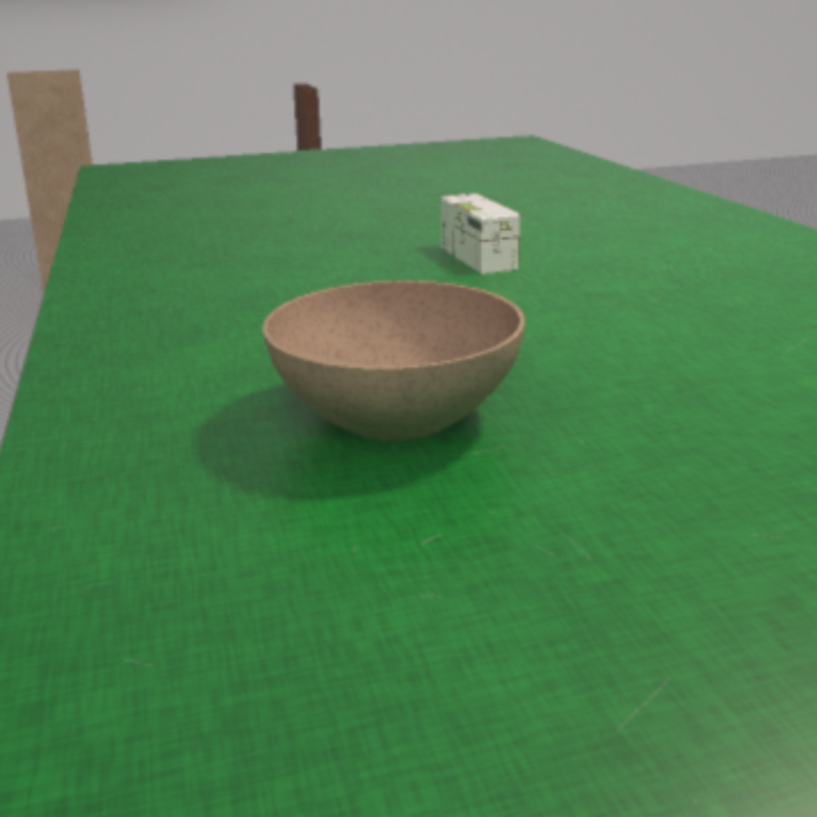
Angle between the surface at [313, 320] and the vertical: 18 deg
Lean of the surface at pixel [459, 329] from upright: 29 deg
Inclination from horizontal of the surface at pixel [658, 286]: 0 deg
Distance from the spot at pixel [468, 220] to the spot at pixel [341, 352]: 25.7 centimetres
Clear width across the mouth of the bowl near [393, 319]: 12.9 centimetres
